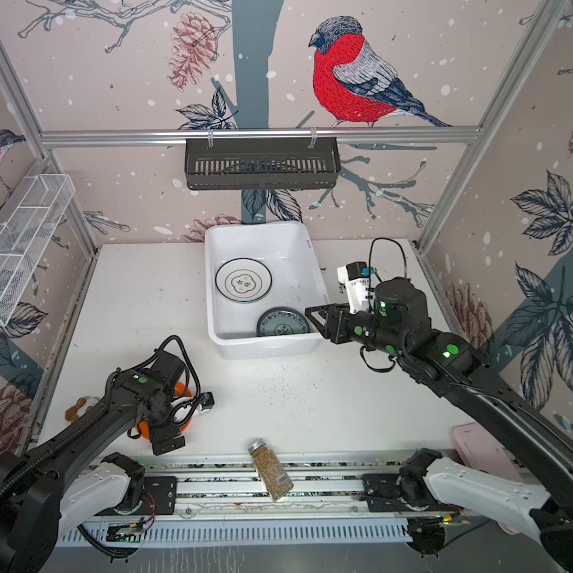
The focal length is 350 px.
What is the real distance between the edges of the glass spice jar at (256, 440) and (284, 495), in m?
0.12
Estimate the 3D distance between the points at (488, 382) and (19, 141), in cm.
112.5
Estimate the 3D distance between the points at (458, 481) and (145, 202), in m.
1.06
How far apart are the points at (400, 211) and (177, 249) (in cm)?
77.7
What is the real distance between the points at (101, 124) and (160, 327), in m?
0.59
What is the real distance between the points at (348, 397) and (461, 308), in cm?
48.7
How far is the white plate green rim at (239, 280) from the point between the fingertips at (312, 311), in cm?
43.1
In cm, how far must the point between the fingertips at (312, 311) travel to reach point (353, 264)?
14.1
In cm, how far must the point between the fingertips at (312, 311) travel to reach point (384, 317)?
18.9
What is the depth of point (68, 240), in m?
1.15
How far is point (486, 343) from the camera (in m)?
0.95
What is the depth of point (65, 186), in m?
0.90
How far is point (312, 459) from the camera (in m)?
0.81
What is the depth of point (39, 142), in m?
0.93
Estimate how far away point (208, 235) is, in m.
1.08
